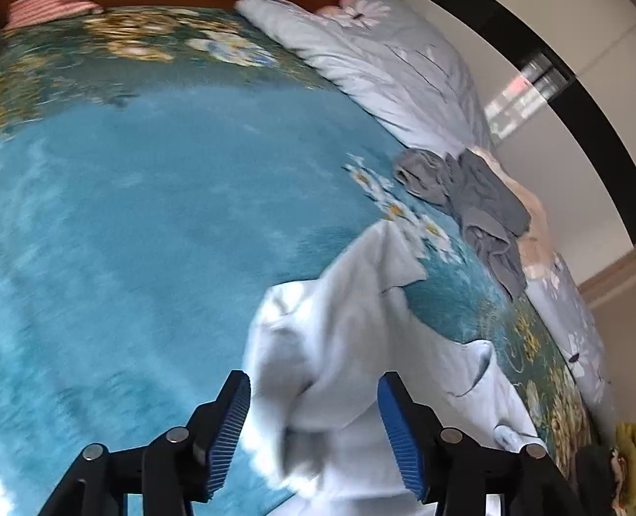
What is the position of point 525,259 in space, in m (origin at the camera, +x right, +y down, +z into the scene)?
(0.467, -0.013, 0.565)

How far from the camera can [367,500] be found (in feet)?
0.472

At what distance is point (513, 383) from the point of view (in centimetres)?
34.3

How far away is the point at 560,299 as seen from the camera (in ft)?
2.034

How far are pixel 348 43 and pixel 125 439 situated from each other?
2.954 feet

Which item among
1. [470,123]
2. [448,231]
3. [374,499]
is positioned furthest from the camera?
[470,123]

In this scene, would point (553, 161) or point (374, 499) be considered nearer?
point (374, 499)

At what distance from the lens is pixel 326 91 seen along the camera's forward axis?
56.4 centimetres

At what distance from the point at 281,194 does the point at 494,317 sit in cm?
36.8

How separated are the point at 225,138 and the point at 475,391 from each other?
37.9cm

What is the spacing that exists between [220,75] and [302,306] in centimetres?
38.5

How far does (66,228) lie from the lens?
147 mm

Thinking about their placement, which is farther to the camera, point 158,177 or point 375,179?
point 375,179

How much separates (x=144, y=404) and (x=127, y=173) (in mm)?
173

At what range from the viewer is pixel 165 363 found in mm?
144

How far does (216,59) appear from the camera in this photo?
0.413m

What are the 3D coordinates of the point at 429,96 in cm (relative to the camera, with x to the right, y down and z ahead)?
(32.2, -48.3, 74.8)

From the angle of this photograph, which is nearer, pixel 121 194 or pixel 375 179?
pixel 121 194

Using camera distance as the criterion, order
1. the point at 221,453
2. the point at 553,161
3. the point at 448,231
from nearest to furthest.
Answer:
the point at 221,453, the point at 448,231, the point at 553,161

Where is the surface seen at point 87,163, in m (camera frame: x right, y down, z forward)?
(-0.180, -0.082, 0.180)

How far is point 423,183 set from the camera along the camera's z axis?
18.39 inches

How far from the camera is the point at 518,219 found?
49.8 centimetres

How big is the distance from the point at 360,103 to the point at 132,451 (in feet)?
2.276
